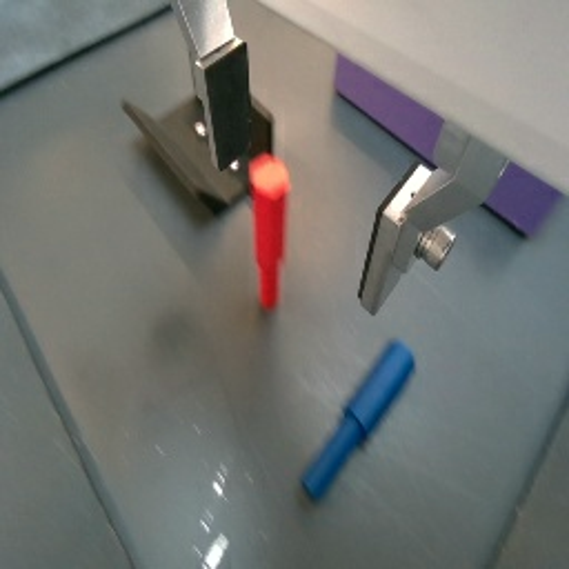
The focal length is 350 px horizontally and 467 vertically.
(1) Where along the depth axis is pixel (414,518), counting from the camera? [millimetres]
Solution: Approximately 215 mm
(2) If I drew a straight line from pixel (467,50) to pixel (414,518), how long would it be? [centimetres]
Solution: Approximately 21.5 cm
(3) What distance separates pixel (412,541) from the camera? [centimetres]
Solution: Approximately 21.0 cm
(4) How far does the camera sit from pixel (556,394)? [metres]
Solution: Approximately 0.251 m
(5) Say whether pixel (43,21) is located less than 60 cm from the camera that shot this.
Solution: Yes
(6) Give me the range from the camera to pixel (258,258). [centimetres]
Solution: Approximately 23.4 cm
